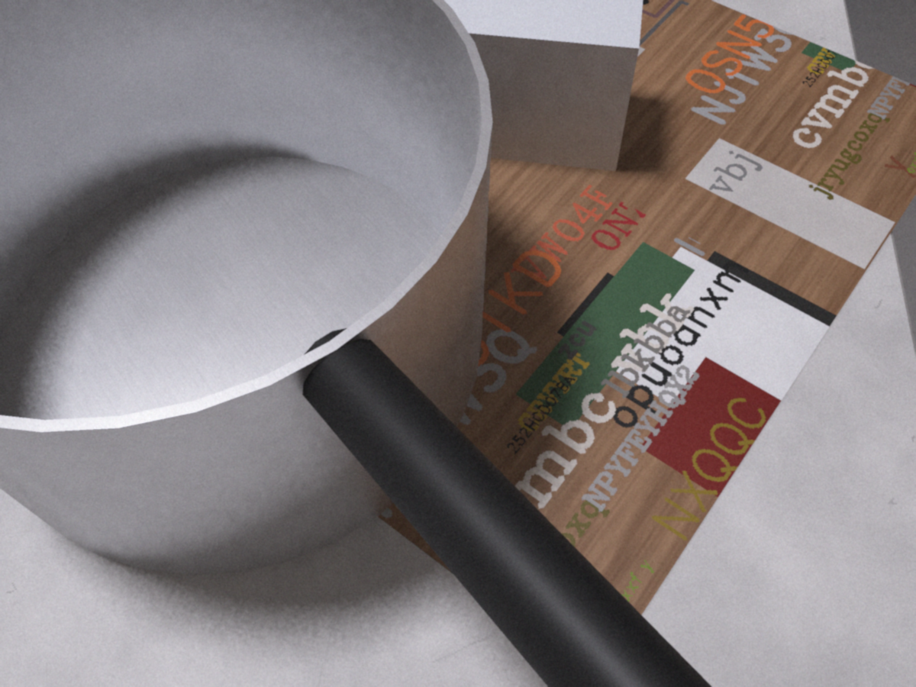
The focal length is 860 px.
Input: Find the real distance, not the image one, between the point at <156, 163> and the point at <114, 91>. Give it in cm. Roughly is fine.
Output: It comes to 4 centimeters.
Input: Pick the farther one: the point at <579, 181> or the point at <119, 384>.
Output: That would be the point at <579, 181>.
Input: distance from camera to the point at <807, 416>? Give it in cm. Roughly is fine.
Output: It's about 32 centimeters away.
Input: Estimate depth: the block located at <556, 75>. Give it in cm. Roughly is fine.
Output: 35 centimeters from the camera.
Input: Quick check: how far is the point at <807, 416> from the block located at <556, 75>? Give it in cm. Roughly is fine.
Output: 17 centimeters
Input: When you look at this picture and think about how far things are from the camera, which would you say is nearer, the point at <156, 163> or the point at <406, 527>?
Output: the point at <406, 527>
